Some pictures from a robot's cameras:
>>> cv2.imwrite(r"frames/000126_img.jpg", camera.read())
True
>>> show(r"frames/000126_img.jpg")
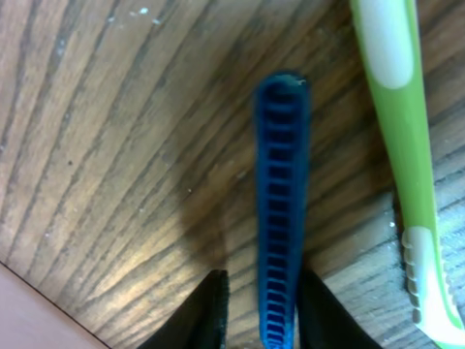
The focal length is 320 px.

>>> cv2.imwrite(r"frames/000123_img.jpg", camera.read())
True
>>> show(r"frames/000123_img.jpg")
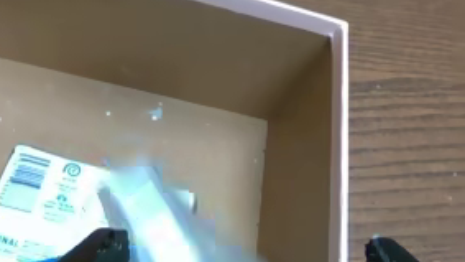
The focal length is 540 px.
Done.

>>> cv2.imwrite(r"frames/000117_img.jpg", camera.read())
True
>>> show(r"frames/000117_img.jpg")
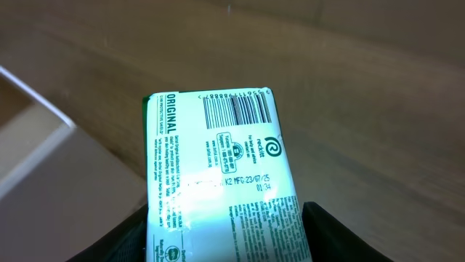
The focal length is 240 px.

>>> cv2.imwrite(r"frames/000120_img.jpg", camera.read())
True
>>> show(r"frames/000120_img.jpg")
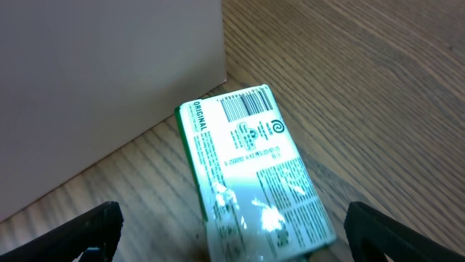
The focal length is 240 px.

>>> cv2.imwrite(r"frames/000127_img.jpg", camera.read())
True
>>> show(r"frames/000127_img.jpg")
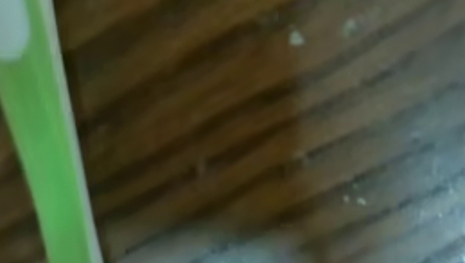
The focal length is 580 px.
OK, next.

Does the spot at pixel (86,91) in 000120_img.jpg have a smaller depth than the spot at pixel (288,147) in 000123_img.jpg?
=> Yes
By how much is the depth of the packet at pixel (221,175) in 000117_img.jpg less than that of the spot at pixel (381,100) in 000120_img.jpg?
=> 8.0 centimetres
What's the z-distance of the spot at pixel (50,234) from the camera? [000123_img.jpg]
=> Around 23.1 centimetres
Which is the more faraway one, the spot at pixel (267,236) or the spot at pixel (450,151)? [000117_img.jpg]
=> The spot at pixel (450,151)
